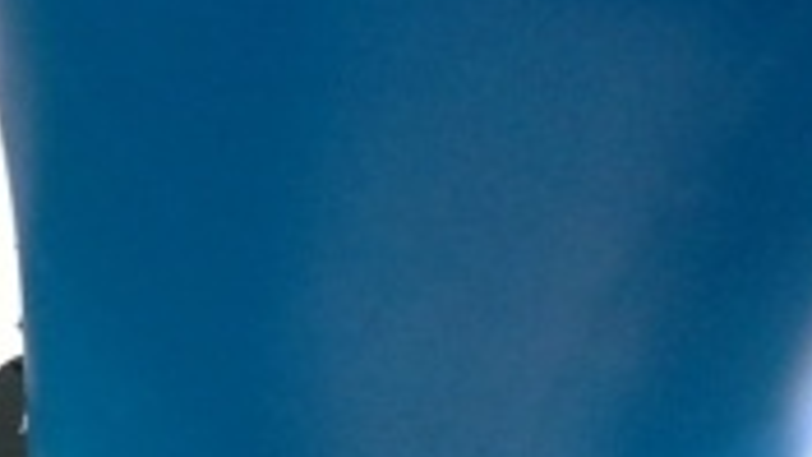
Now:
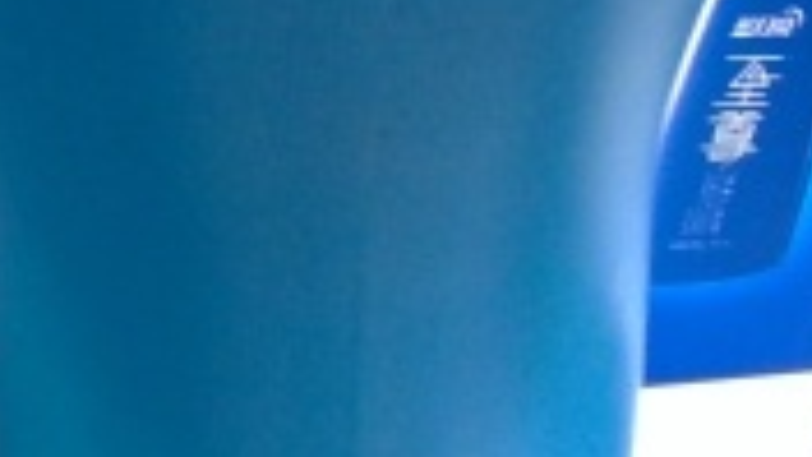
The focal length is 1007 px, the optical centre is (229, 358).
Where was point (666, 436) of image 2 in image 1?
hidden
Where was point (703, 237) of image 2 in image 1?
hidden
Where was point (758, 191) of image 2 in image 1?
out of view
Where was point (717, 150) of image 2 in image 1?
out of view
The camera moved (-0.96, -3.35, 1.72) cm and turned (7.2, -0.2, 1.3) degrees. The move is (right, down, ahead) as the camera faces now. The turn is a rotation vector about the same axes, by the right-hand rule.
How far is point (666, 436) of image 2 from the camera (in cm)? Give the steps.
In image 1: hidden, so can't triangulate
Depth: about 34.0 cm
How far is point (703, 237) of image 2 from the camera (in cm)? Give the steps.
In image 1: hidden, so can't triangulate
Depth: about 33.1 cm
